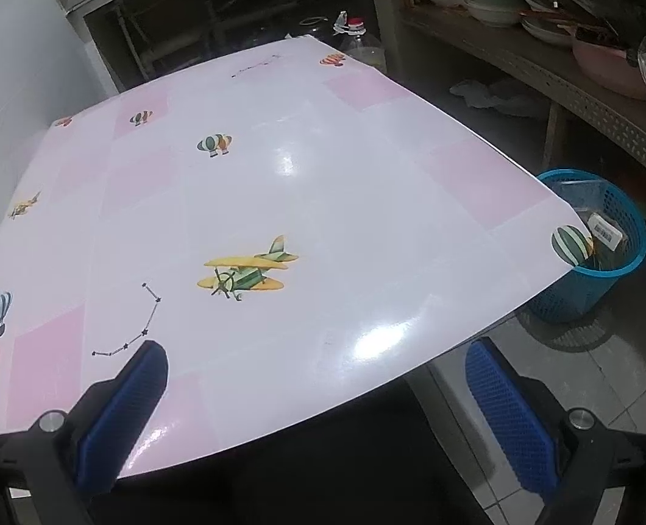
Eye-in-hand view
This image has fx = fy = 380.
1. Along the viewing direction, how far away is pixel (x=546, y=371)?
Roughly 0.587 m.
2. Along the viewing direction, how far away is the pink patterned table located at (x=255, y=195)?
It's about 0.303 m away.
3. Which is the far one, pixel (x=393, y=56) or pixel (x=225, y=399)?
Pixel (x=393, y=56) sits farther back.
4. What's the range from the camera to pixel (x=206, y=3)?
Somewhere near 1.193 m.
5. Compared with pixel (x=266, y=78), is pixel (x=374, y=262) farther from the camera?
No.
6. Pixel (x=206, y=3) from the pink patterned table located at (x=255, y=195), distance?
approx 1.393 m
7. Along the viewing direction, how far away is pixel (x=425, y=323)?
The camera is 0.199 m from pixel (x=425, y=323).
